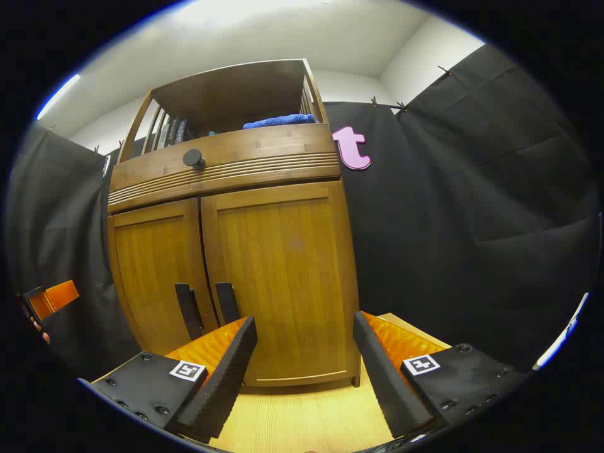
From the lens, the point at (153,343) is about 33.2 centimetres away.
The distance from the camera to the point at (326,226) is 38.5 centimetres.
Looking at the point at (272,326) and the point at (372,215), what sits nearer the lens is the point at (272,326).
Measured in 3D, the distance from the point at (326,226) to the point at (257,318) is 25.2 centimetres.
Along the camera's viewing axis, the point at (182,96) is 50.0 centimetres out.
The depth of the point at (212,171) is 38.5 centimetres.
